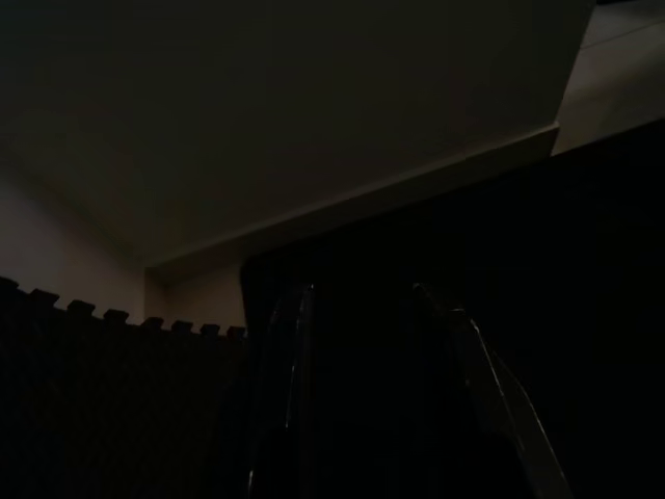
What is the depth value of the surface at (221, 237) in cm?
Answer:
91.1 centimeters
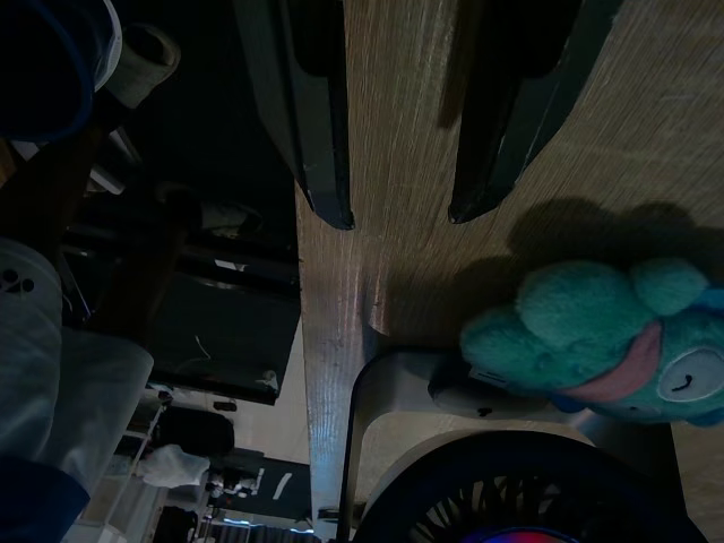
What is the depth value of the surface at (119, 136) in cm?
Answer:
97.1 centimeters
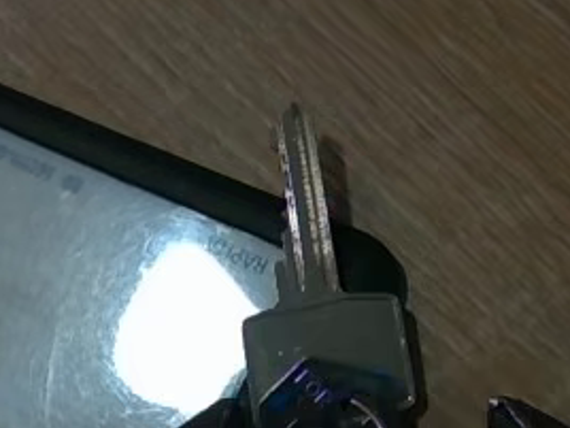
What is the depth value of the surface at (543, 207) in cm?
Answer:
14.0 centimeters
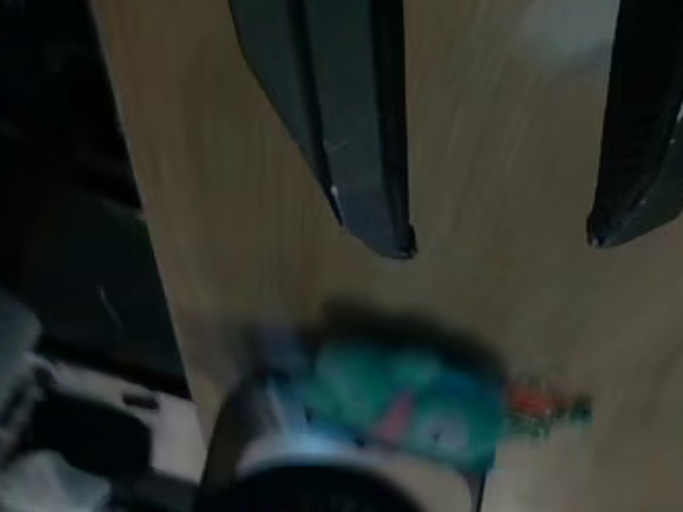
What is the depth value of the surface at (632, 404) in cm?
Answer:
40.4 centimeters
